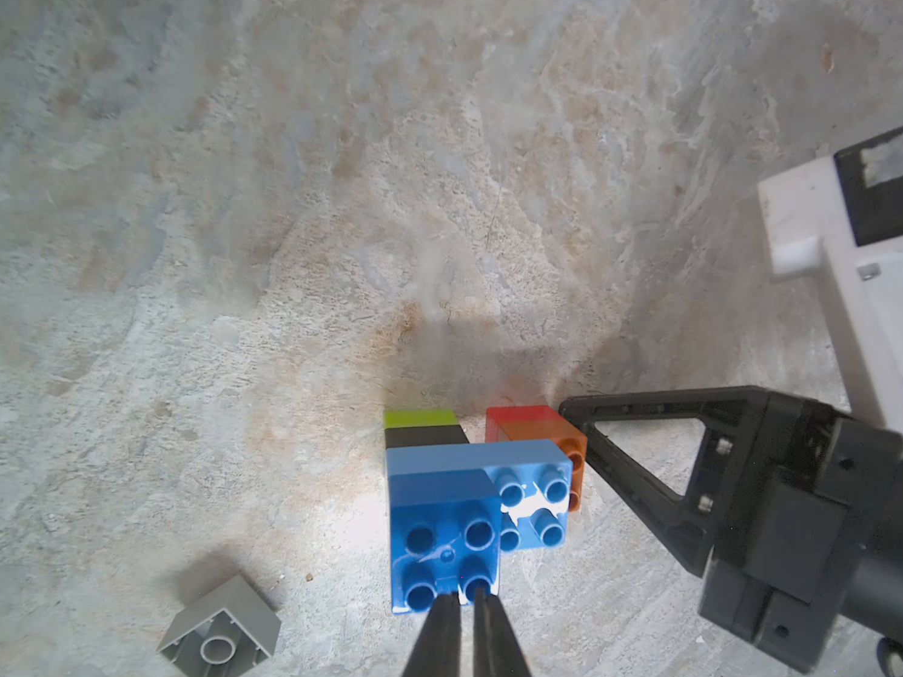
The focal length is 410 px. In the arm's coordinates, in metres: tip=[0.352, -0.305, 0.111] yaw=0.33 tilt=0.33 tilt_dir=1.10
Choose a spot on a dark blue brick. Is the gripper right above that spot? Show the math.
Dark blue brick: at (444, 537)
Where the gripper would land: (451, 552)
Error right in the image ≈ -0.002 m
Error up in the image ≈ 0.004 m
Image right, in the arm's axes = (cos(yaw), sin(yaw)) = (cos(0.33), sin(0.33)) = (0.946, 0.324)
Image up, in the arm's axes = (-sin(yaw), cos(yaw)) = (-0.324, 0.946)
Move = error right × image right + error up × image up = -0.002 × (0.946, 0.324) + 0.004 × (-0.324, 0.946) = (-0.003, 0.003) m
Goal = tip + move = (0.352, -0.305) + (-0.003, 0.003) = (0.349, -0.302) m
Distance to move = √((-0.003)² + 0.003²) = 0.004 m
Lined up (within 0.02 m)? 0.004 < 0.02, so yes
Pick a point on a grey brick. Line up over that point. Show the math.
Grey brick: at (222, 639)
Where the gripper would land: (451, 552)
Error right in the image ≈ -0.084 m
Error up in the image ≈ -0.064 m
Image right, in the arm's axes = (cos(yaw), sin(yaw)) = (cos(0.33), sin(0.33)) = (0.946, 0.324)
Image up, in the arm's axes = (-sin(yaw), cos(yaw)) = (-0.324, 0.946)
Move = error right × image right + error up × image up = -0.084 × (0.946, 0.324) + (-0.064) × (-0.324, 0.946) = (-0.059, -0.088) m
Goal = tip + move = (0.352, -0.305) + (-0.059, -0.088) = (0.293, -0.393) m
Distance to move = √((-0.059)² + (-0.088)²) = 0.106 m
Lined up before moving (within 0.02 m)? 0.106 ≥ 0.02, so no
